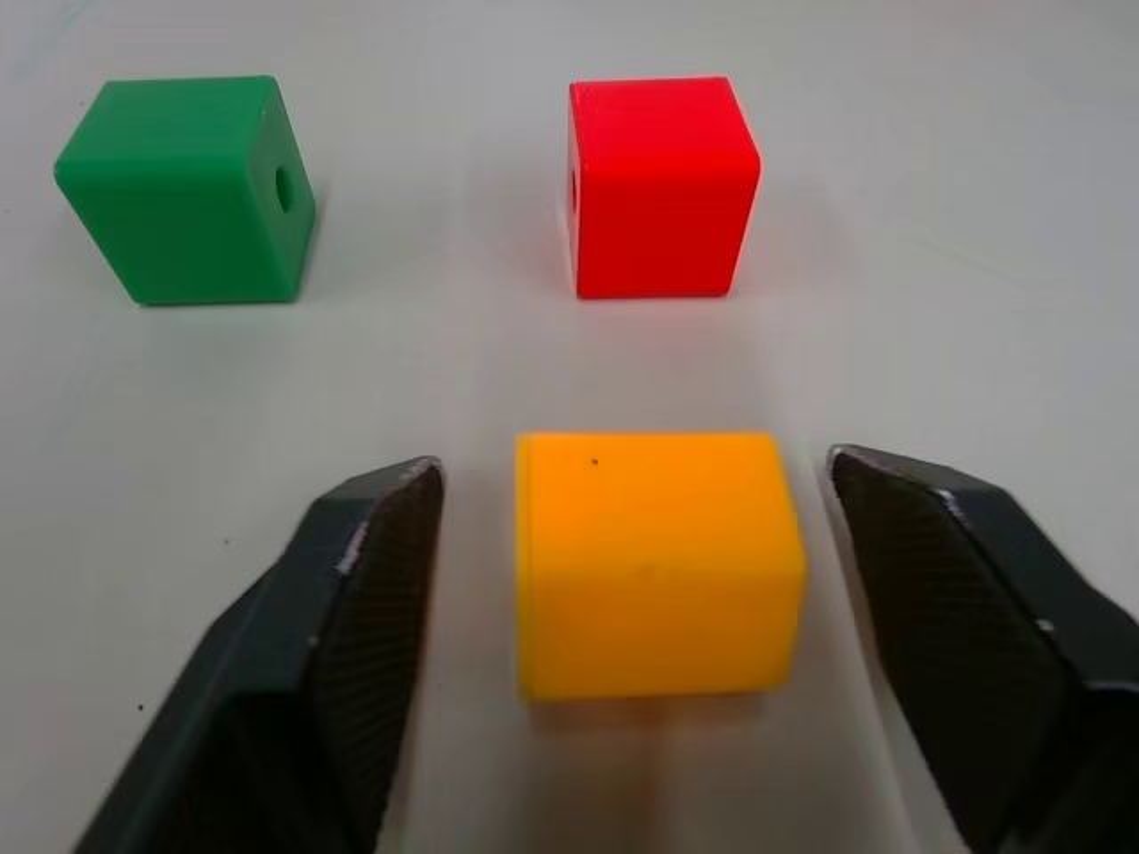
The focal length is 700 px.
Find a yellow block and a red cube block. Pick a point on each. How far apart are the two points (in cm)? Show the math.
Yellow block: at (662, 564), depth ≈ 7.6 cm
Red cube block: at (662, 150), depth ≈ 11.6 cm
Offset in the image plane ≈ 6.1 cm
Depth offset = 11.6 - 7.6 = 4.0 cm
Total distance = √(offset in the image plane² + depth offset²) = √(6.1² + 4.0²) = 7.3 cm
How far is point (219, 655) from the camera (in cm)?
6.2
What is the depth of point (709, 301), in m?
0.139
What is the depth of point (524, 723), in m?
0.089
